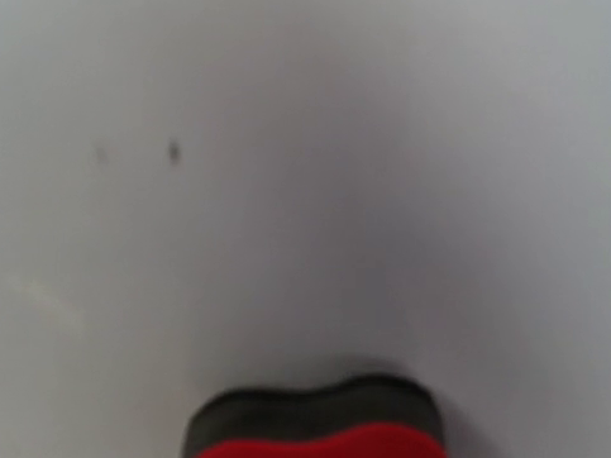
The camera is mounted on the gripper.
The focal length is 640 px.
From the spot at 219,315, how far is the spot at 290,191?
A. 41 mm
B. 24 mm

B

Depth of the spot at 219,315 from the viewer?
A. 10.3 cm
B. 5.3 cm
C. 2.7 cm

A

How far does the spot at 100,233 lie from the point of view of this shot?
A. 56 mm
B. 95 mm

B

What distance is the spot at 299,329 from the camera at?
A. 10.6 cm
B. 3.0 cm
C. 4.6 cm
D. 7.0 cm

A

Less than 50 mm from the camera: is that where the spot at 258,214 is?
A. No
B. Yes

A

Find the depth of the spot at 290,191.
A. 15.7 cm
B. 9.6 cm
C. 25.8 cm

B

